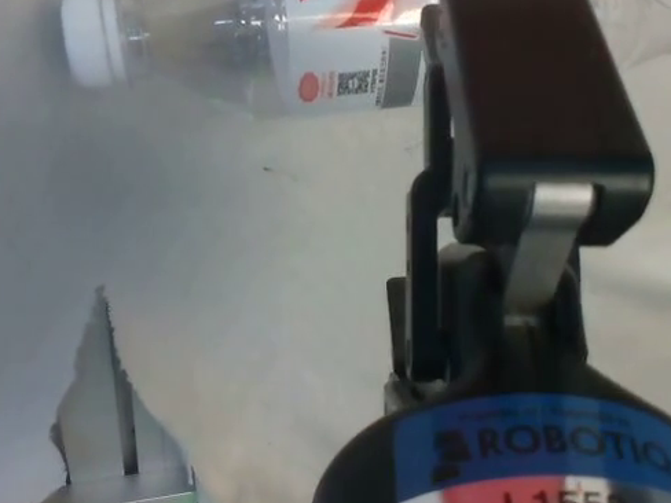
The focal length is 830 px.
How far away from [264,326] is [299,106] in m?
0.19

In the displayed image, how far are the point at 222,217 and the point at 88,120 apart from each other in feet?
0.26

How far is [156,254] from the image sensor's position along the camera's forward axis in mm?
409

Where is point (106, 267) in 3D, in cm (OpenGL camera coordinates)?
(-11.1, -0.8, -40.6)

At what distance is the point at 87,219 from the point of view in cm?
38.5

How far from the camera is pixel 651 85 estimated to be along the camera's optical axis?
1.362ft

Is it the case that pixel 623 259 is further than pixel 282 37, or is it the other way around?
pixel 623 259

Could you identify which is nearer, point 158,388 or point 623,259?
point 158,388

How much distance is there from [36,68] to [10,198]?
0.215ft

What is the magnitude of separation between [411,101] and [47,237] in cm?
18.4

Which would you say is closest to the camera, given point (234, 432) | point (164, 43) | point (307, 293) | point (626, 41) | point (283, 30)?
point (283, 30)

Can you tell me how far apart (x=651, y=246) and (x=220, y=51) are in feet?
0.94

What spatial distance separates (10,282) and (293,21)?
0.21m

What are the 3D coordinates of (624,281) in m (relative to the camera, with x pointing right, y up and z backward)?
(0.175, -0.018, -0.508)

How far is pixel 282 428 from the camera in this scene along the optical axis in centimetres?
52.5

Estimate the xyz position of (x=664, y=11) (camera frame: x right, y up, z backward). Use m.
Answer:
(0.117, 0.086, -0.303)

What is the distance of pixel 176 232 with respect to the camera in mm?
403

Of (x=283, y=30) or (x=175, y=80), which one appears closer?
(x=283, y=30)

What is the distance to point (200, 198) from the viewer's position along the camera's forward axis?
1.287ft

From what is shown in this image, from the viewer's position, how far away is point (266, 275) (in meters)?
0.44

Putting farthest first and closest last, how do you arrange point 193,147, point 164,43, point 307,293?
1. point 307,293
2. point 193,147
3. point 164,43

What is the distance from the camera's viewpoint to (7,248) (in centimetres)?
38.5

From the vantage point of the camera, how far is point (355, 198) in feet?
1.36
